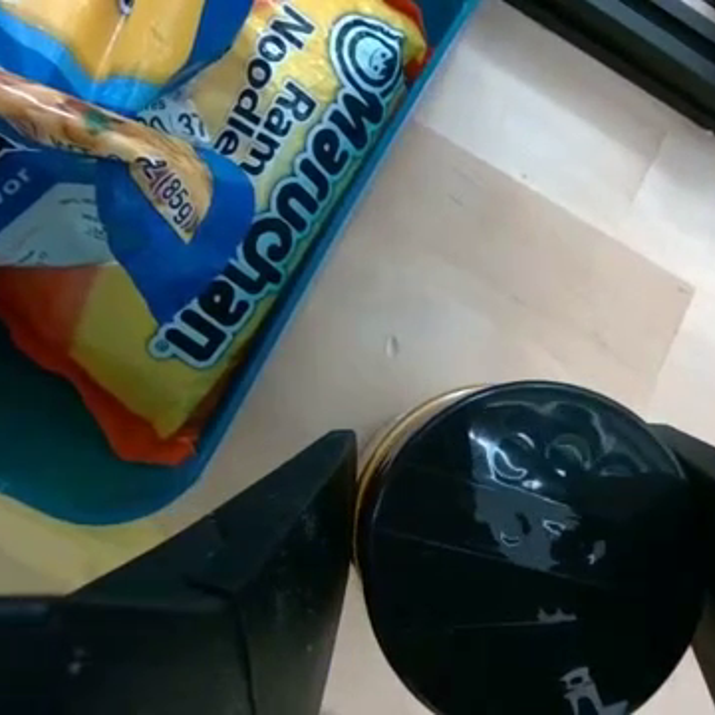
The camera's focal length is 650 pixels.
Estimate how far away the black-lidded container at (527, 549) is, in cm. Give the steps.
Physical size ≈ 4.5 cm
Edge pixels: (356, 548), (700, 548)
Apparent size = 700 − 356 = 344 px
Depth = focal length × physical size / apparent size = 650 × 4.5 / 344 = 8.5 cm
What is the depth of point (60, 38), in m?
0.10
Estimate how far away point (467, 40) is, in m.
0.21
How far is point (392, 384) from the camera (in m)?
0.19
